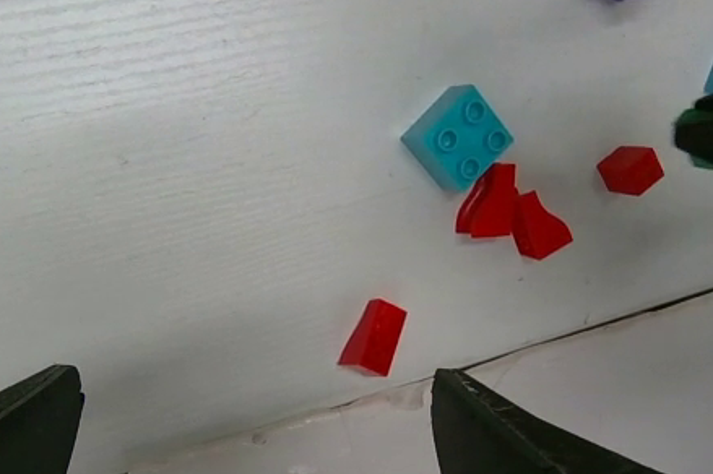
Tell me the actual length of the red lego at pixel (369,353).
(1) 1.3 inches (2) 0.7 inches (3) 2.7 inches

1

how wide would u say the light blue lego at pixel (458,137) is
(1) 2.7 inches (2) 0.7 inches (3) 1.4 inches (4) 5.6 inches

3

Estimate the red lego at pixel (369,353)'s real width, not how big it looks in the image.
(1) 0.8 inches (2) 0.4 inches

1

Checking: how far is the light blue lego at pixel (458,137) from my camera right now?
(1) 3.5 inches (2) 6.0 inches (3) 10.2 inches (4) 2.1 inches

3

